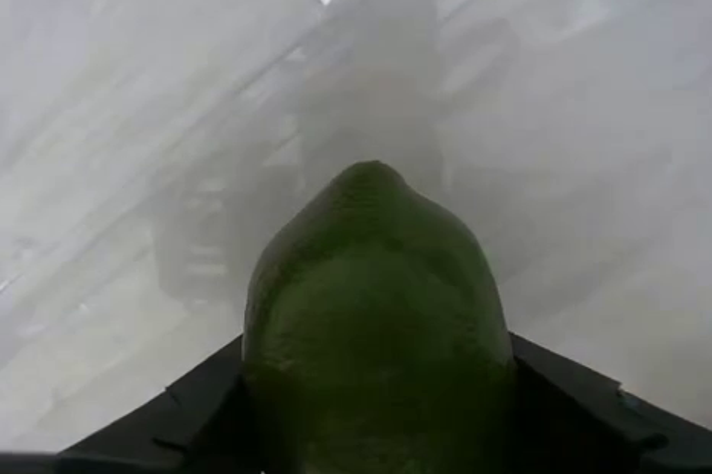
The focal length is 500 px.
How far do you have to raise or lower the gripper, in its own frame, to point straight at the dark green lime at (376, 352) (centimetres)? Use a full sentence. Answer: In the eye-in-hand camera, the up/down gap between the gripper's aim and the dark green lime at (376, 352) is 2.2 centimeters up.
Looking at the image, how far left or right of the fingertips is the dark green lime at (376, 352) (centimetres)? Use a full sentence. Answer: Relative to the jaws, the side-to-side position of the dark green lime at (376, 352) is 0.4 centimeters left.
